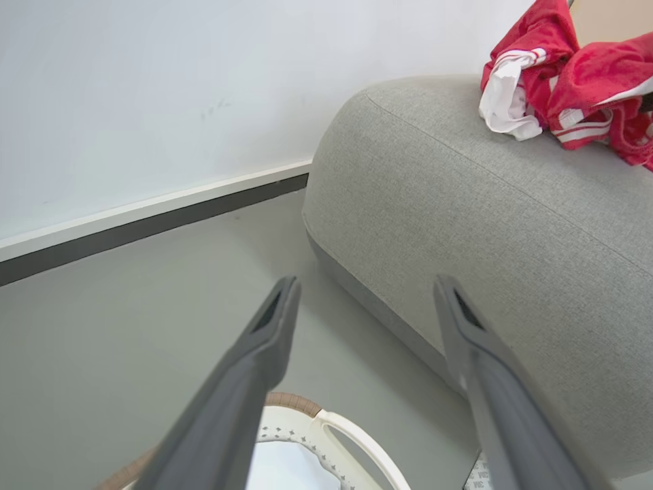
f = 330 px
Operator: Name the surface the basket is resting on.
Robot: A smooth grey floor
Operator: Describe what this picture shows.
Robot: A two-fingered gripper hovers over a grey floor near a white basket with a handle, beside a grey upholstered piece of furniture with red and white fabric lying on top.
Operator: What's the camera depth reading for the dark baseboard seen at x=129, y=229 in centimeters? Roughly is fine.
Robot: 56 centimetres
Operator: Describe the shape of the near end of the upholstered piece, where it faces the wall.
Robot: It is a thick, blocky form with softly rounded edges.
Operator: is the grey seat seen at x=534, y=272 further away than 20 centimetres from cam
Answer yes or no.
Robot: yes
